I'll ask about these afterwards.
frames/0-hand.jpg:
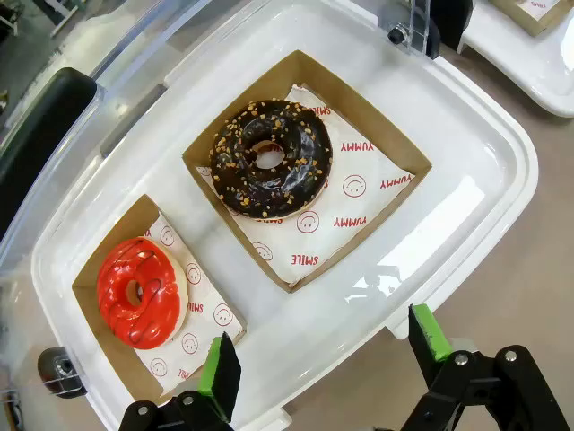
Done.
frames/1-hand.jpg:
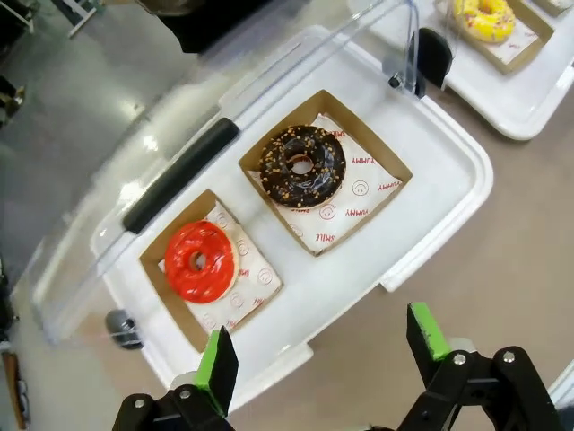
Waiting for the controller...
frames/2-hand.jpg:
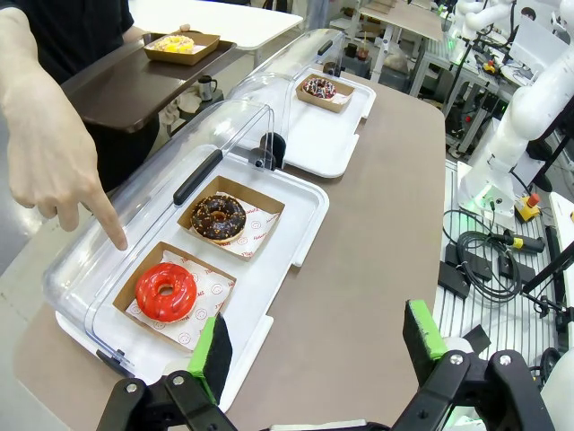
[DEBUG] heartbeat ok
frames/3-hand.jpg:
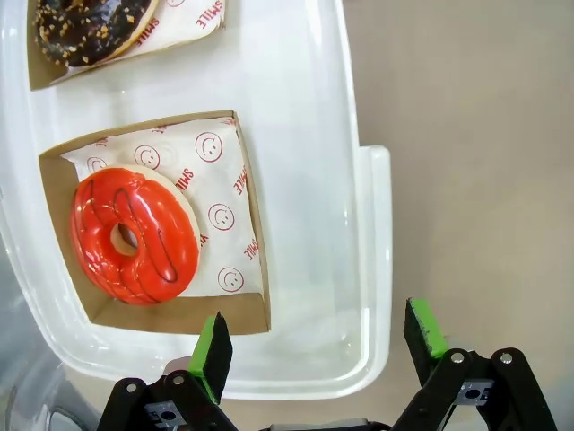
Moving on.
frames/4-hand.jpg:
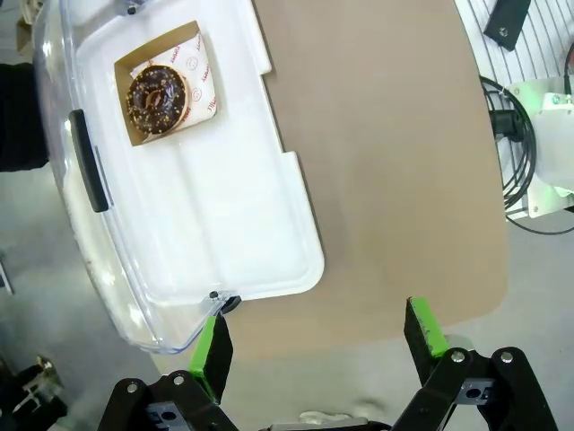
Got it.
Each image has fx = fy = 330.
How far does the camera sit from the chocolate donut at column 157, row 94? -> 37.7 cm.
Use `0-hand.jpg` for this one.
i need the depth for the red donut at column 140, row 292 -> 24.8 cm.
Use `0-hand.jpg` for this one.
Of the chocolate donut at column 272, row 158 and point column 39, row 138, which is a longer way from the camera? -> The chocolate donut at column 272, row 158.
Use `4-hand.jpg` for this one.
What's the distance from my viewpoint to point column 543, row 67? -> 39.8 cm.
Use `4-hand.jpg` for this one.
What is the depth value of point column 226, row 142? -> 40.3 cm.
